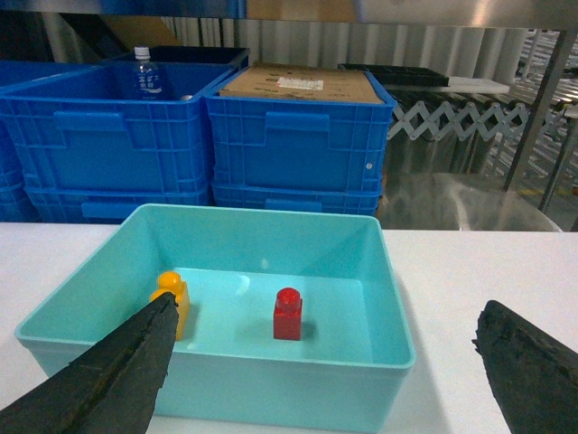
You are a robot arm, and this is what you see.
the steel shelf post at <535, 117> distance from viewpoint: 39.6 inches
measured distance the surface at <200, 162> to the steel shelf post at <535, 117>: 36.7 inches
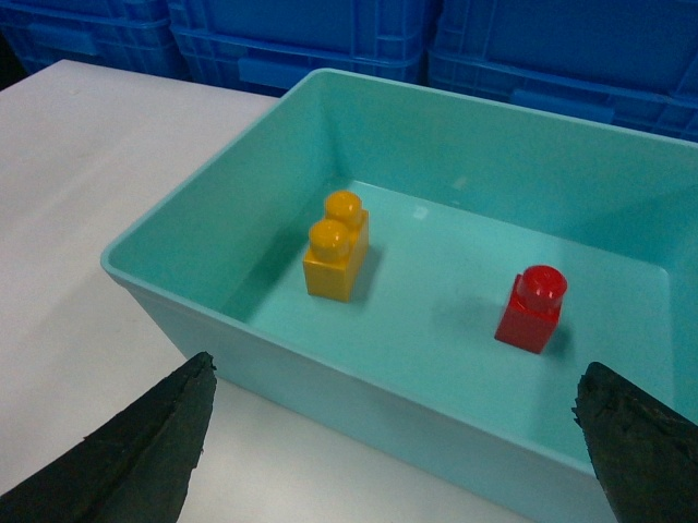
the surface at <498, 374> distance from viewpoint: 10.8 inches
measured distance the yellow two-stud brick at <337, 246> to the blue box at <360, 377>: 5.0 inches
